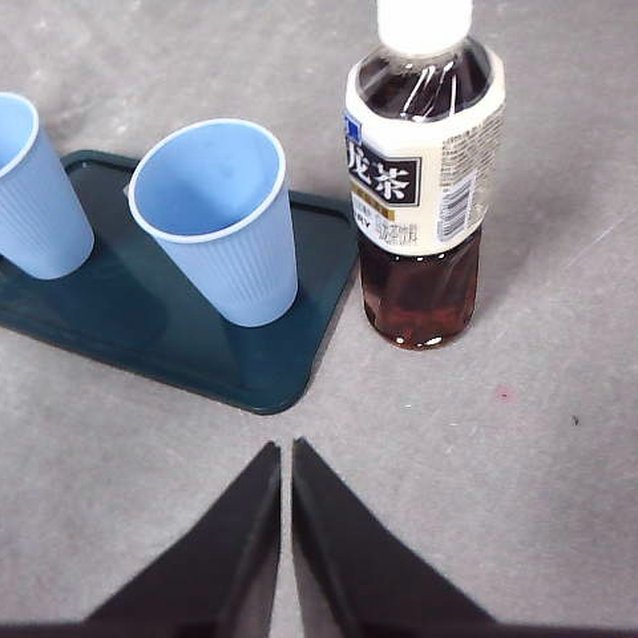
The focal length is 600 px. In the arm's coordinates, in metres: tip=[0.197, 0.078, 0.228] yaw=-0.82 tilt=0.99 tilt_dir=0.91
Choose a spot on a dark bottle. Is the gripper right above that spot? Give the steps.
Dark bottle: pixel (423, 172)
Spot straight below the gripper: (381, 617)
Gap right in the picture ≈ 0.041 m
Gap up in the picture ≈ 0.131 m
Picture right, in the arm's axes = (cos(yaw), sin(yaw)) = (cos(-0.82), sin(-0.82)) = (0.682, -0.731)
Picture up, in the arm's axes = (-sin(yaw), cos(yaw)) = (0.731, 0.682)
Move = gap right × picture right + gap up × picture up = 0.041 × (0.682, -0.731) + 0.131 × (0.731, 0.682) = (0.124, 0.059) m
Goal = tip + move = (0.197, 0.078) + (0.124, 0.059) = (0.321, 0.137) m
Distance to move = √(0.124² + 0.059²) = 0.137 m
Lined up (within 0.02 m)? 0.137 ≥ 0.02, so no
